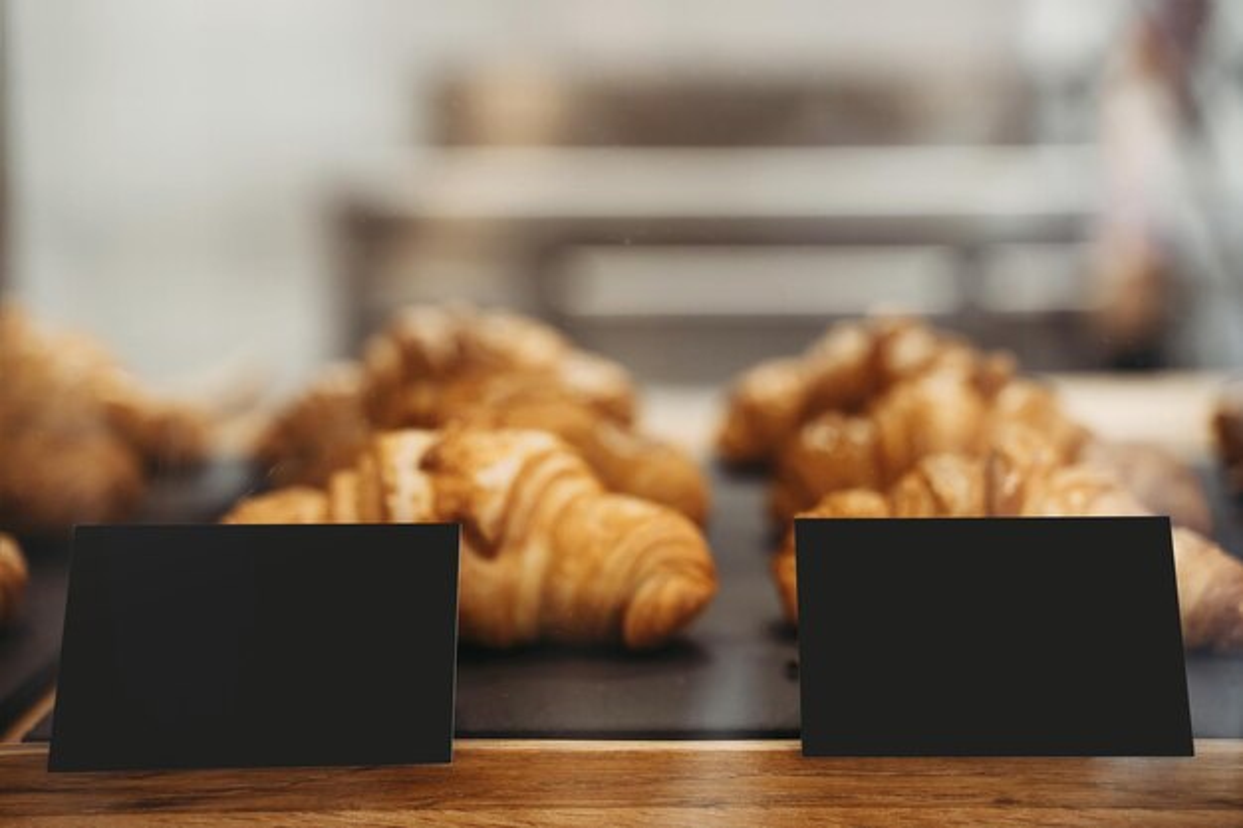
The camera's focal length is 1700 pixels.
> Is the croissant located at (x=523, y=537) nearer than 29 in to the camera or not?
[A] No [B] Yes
[B]
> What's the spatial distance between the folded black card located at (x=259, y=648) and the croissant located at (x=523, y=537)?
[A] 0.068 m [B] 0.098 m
[B]
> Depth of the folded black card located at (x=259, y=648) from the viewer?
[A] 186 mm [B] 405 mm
[B]
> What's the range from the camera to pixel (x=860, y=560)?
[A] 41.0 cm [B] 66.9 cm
[A]
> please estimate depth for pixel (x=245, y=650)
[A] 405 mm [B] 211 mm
[A]
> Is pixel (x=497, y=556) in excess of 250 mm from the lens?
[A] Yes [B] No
[A]
